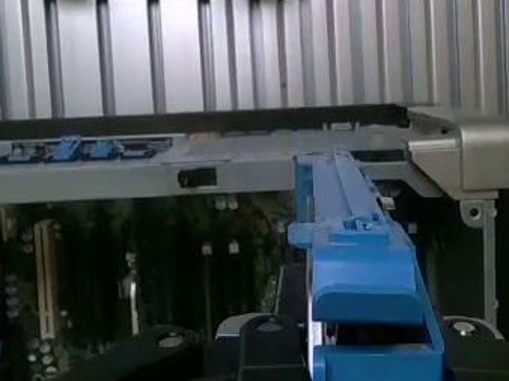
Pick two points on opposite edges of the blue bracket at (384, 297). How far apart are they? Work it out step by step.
Real size ≈ 2.2 cm
Endpoints: (312, 309), (425, 291)
Size in pixels = sqrt((425 - 312)^2 + (309 - 291)^2) = 114 px
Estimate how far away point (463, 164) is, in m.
0.31
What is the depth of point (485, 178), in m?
0.32
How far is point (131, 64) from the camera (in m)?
0.47
